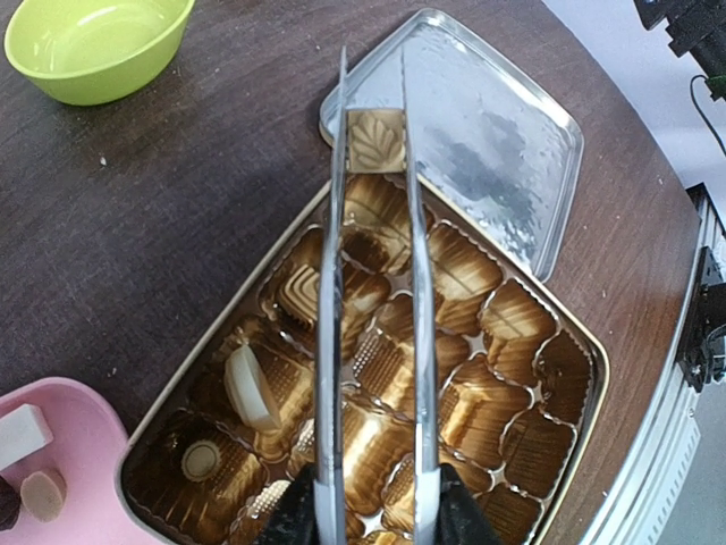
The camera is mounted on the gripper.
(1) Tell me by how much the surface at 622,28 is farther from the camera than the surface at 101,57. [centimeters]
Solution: 17.3 cm
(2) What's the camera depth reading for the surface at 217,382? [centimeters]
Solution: 13.6 cm
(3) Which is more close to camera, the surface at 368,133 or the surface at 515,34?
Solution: The surface at 368,133
